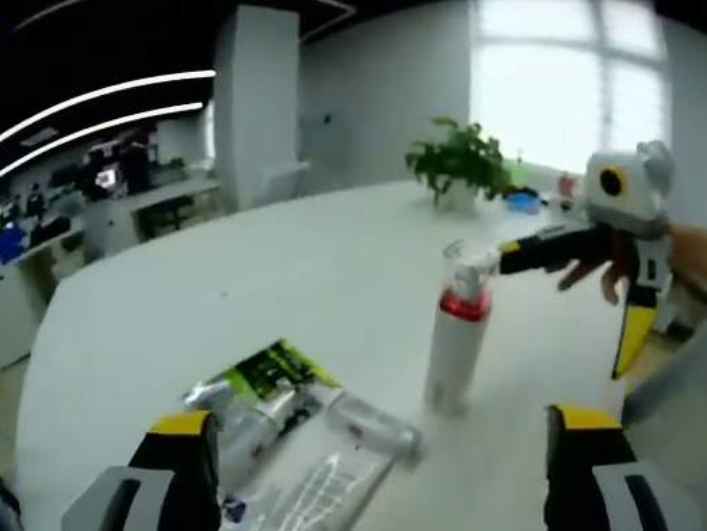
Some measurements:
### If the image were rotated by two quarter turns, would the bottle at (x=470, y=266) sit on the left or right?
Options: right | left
left

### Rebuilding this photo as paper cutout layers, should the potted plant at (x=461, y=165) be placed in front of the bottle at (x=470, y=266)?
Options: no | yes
no

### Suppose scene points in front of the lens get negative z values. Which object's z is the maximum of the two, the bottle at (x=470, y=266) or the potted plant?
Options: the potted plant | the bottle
the bottle

